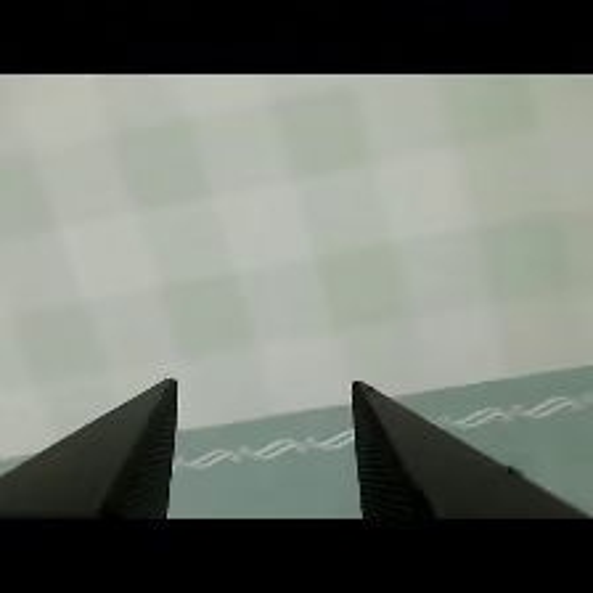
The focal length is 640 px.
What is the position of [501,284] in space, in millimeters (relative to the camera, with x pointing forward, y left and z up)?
(308, -109, 11)

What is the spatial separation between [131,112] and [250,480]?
0.643ft

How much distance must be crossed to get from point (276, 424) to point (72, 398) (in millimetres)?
108

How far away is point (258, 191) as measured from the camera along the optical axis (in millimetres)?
307

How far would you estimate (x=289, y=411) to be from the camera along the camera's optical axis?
32.8 cm

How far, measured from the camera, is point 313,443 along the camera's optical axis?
0.33 meters

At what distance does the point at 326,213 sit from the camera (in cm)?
30.7

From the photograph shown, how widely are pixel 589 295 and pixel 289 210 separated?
0.15 meters

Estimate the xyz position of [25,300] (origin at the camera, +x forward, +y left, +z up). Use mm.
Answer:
(325, 128, 3)

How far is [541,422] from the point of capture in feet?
1.05

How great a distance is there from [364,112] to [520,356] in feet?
0.46

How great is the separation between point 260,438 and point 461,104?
191mm

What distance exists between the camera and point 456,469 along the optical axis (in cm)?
8.2

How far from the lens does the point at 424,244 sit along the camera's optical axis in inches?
12.06

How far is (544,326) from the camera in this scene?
310 millimetres

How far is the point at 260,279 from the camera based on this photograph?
315 mm

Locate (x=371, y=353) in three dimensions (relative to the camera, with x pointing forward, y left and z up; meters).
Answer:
(0.318, -0.048, -0.023)

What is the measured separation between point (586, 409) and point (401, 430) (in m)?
0.26
